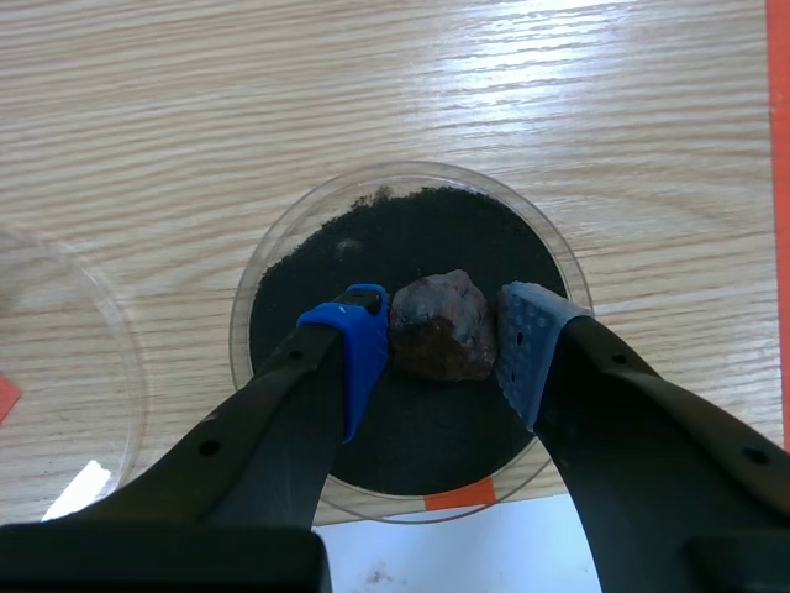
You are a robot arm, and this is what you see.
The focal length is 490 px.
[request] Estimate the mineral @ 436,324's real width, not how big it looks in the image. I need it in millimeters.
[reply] The mineral @ 436,324 is roughly 30mm across.
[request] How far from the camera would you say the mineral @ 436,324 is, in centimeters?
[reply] Measured from the camera, the mineral @ 436,324 is 12.9cm away.
